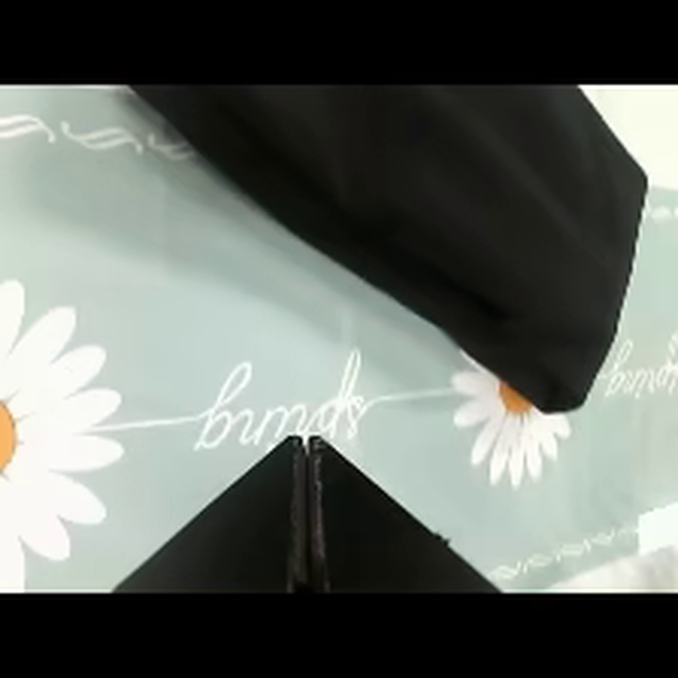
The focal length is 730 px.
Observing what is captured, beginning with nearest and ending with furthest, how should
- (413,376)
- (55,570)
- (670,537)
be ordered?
1. (55,570)
2. (413,376)
3. (670,537)

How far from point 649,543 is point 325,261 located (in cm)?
35.7

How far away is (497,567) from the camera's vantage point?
438 millimetres

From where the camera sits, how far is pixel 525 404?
450mm

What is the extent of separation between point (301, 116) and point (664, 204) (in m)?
0.332

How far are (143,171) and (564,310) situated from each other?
10.10 inches

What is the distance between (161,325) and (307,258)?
0.081 m

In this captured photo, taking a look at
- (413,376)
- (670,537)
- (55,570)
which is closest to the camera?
(55,570)

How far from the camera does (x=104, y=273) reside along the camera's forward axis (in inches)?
11.37

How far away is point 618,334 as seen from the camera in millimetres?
509

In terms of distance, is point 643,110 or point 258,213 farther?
point 643,110

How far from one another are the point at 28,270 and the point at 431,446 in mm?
230

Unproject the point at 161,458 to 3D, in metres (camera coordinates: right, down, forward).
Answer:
(-0.065, 0.045, 0.306)

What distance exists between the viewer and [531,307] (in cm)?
41.4

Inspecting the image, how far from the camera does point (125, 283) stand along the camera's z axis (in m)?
0.294

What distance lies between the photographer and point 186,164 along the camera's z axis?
30.8 centimetres

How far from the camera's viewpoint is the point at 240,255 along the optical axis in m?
0.326

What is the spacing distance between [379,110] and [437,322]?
117mm

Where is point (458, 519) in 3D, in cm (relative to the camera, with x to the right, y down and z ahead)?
(8.1, 9.6, 41.6)

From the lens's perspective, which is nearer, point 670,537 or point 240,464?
point 240,464

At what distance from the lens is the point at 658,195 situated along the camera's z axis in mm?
529

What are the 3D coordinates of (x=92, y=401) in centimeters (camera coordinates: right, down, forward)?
(-8.8, 2.0, 28.7)
